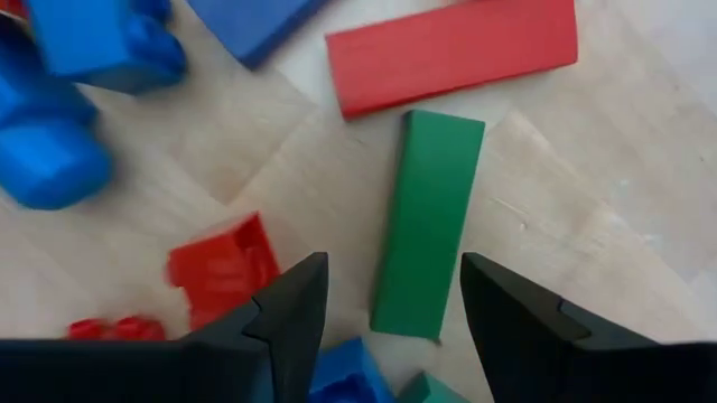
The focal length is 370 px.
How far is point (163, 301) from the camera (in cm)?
13.4
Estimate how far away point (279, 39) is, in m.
0.11
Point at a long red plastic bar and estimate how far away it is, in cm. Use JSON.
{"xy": [450, 55], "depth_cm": 10.8}
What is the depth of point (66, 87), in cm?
11.2
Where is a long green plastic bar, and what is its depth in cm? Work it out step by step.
Location: (427, 224)
Edge pixels: (403, 334), (445, 115)
Size in pixels = √((445 - 403)² + (334 - 115)²) = 223 px
True size ≈ 7.6 cm
Depth = focal length · true size / size in pixels = 370 · 7.6 / 223 = 12.6 cm
